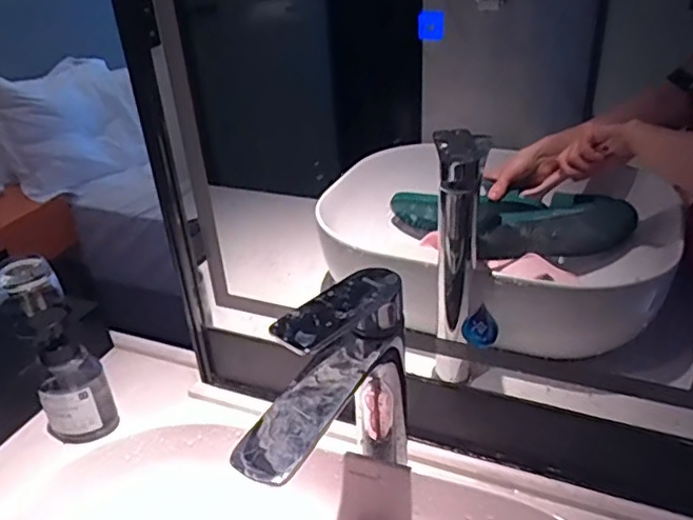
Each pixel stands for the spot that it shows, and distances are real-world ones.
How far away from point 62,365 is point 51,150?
1.50 metres

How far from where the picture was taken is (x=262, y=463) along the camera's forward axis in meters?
0.36

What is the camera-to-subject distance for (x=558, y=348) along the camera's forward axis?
812 millimetres

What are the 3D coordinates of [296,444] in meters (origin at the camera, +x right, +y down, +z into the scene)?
(-0.030, 0.111, 0.373)

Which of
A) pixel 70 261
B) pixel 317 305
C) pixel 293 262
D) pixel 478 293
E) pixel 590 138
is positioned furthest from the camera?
pixel 70 261

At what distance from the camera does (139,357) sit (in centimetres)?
89.5

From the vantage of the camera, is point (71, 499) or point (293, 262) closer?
point (71, 499)

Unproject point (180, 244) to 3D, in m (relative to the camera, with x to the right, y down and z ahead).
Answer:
(-0.188, -0.017, 0.704)

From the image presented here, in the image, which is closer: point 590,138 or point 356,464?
point 356,464

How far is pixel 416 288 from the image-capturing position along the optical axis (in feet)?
2.76

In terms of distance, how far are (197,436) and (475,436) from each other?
312 mm

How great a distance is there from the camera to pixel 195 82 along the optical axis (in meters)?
1.42

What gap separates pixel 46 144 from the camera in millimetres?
1991

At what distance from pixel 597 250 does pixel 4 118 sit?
179.9 centimetres

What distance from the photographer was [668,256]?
2.678ft

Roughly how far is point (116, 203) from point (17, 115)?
1.473 feet

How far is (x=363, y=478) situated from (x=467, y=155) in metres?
0.35

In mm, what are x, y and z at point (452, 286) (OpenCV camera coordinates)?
(129, 33, 759)

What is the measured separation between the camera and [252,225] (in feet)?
4.13

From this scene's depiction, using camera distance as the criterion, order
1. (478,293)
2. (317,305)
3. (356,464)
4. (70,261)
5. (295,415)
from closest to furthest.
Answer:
(295,415), (317,305), (356,464), (478,293), (70,261)

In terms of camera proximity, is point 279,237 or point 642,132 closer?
point 642,132

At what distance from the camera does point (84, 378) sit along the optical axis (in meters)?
0.74

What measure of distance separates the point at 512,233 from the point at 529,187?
0.10 meters
